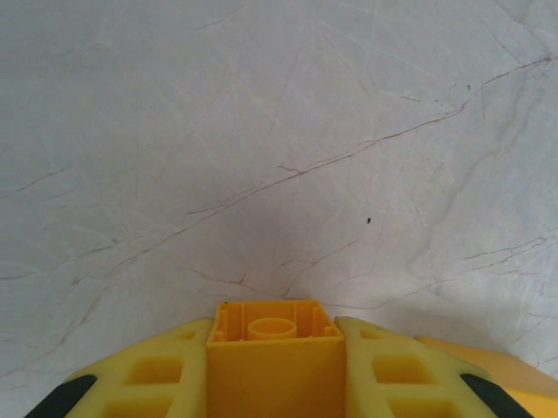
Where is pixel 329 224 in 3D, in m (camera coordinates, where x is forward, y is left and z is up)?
(0.111, -0.018, -0.005)

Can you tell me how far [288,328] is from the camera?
0.087 metres

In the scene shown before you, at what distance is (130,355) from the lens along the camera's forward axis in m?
0.070

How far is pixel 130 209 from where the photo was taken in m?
0.104

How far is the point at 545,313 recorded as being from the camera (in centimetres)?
12.0

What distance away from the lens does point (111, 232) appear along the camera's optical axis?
0.104 meters

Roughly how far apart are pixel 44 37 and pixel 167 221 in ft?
0.214

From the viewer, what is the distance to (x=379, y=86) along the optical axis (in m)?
0.112

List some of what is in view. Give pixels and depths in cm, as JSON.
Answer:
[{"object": "table", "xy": [261, 131], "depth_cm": 10.8}, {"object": "yellow-orange lego", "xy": [272, 370], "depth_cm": 7.6}]

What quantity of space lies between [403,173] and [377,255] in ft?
0.093

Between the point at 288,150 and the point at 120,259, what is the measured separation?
0.203ft

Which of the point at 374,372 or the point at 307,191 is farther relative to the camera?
the point at 307,191

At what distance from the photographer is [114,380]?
0.061 meters

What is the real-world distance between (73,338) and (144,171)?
0.181ft

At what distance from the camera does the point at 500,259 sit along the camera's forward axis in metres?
0.118

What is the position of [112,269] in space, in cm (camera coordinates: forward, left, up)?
(10.4, 4.9, -1.8)

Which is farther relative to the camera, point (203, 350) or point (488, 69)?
point (488, 69)
